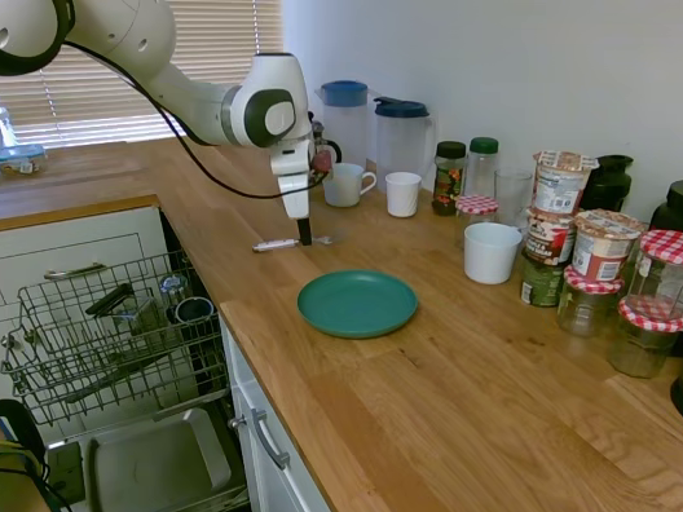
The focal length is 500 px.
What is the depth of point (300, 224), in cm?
97.8
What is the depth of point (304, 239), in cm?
100.6
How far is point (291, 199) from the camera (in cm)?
86.0
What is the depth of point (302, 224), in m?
0.978
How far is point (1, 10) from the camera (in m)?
0.401
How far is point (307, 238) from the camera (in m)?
1.005
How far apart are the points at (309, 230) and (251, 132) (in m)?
0.265
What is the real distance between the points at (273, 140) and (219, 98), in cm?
10.0
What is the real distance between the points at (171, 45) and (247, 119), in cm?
16.7
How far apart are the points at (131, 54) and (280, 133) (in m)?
0.258
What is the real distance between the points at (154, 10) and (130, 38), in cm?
4.2
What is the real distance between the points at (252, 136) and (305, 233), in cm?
26.2
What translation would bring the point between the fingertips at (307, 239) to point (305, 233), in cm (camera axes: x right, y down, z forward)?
0.0, -1.0, -2.2
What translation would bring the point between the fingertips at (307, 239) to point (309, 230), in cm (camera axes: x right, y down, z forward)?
0.8, -1.4, -2.6
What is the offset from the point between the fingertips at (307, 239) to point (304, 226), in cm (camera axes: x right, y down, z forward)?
-0.2, -2.1, -3.4
